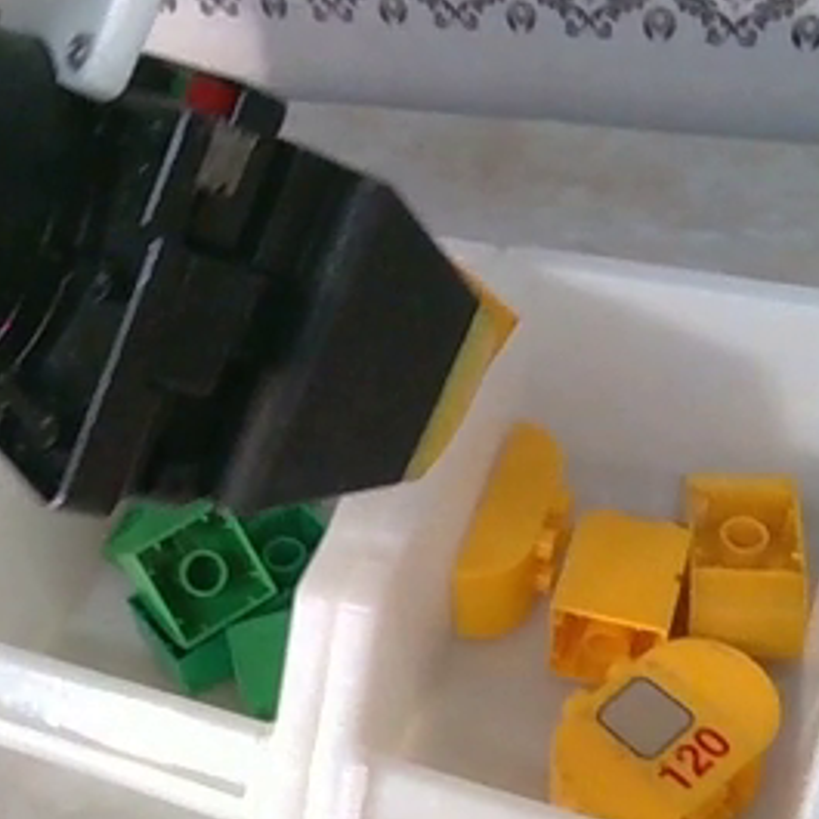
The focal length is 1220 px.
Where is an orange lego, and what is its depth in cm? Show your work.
Pixel: (749, 536)
Edges: (690, 571), (804, 565)
Size in the image = sqrt((804 - 690)^2 + (571 - 565)^2) = 114 px
Real size ≈ 3.3 cm
Depth = focal length * real size / size in the image = 1220 * 3.3 / 114 = 35.3 cm
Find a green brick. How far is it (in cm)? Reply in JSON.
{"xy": [261, 641], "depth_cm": 34.3}
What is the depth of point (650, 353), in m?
0.364
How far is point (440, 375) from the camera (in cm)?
22.0
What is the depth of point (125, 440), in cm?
17.7
